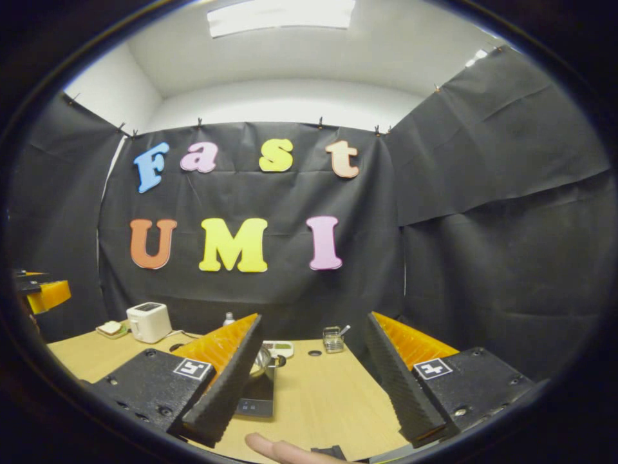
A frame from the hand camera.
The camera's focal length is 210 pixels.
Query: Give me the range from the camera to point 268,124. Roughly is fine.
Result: 48 inches.
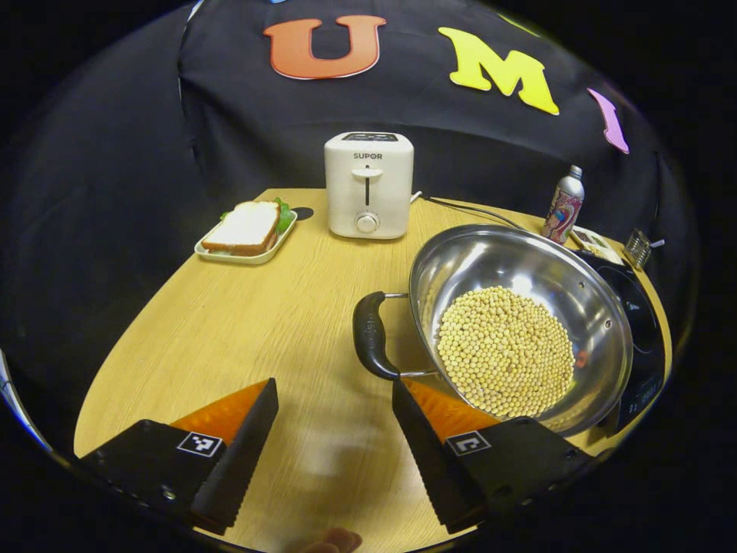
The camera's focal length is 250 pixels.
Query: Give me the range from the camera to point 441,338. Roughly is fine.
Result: 9 inches.
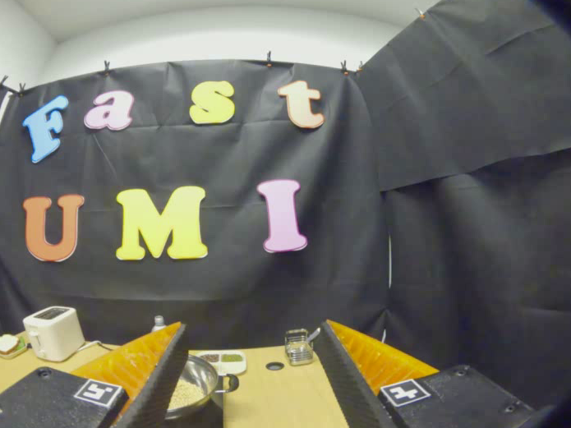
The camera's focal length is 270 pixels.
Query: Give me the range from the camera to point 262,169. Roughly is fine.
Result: 42 inches.
